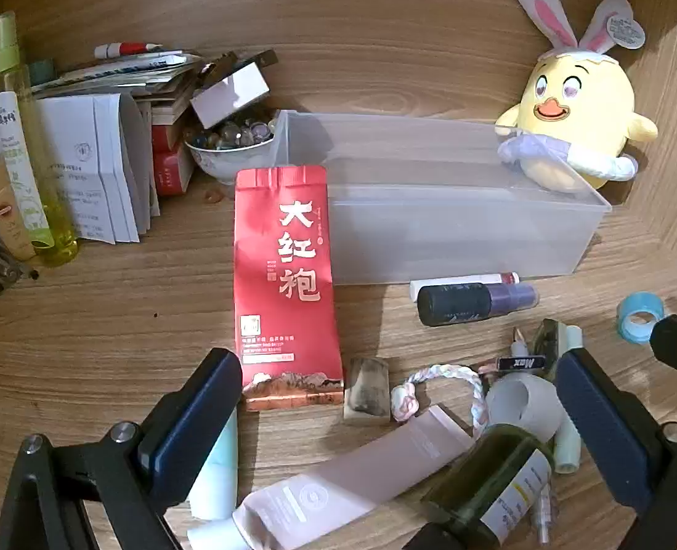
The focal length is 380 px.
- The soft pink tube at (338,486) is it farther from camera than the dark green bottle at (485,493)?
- yes
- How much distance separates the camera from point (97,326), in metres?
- approx. 0.233m
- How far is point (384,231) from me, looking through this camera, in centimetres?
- approx. 23.7cm
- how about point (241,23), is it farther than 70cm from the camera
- no
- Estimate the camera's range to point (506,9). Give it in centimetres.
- approx. 34.4cm
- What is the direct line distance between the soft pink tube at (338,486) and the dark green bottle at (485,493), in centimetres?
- approx. 6.5cm
